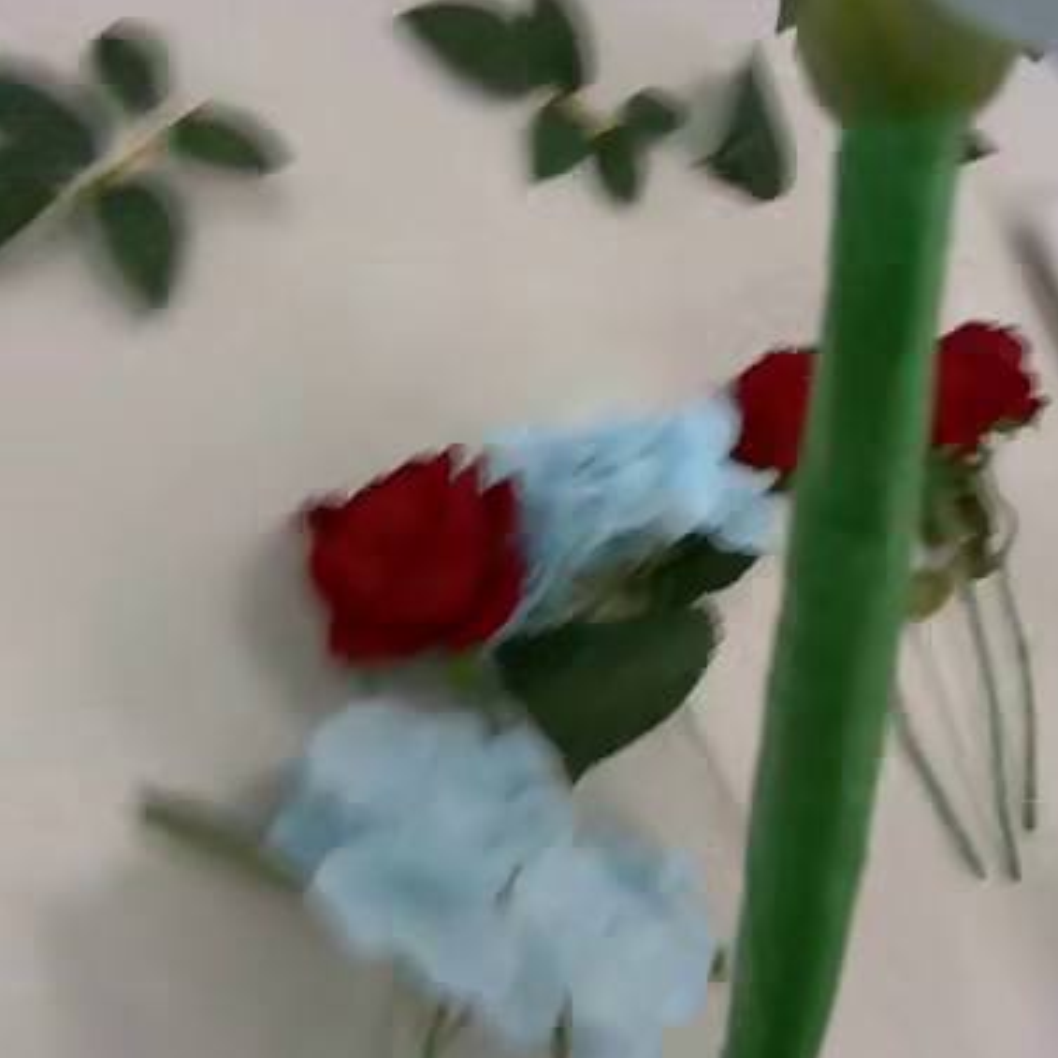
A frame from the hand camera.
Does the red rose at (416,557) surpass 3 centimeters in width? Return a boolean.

true

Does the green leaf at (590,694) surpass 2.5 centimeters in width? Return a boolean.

true

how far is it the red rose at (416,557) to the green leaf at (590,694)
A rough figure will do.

approximately 8 centimeters

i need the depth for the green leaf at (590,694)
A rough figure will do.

approximately 42 centimeters

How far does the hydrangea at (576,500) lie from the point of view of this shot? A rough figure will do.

approximately 42 centimeters

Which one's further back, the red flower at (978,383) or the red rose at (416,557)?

the red flower

